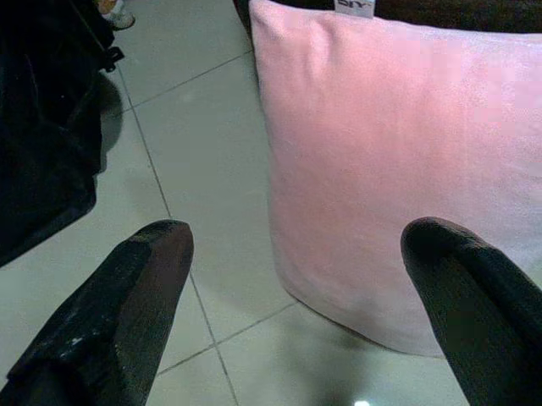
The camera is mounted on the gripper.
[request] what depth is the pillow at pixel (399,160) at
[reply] 225 millimetres
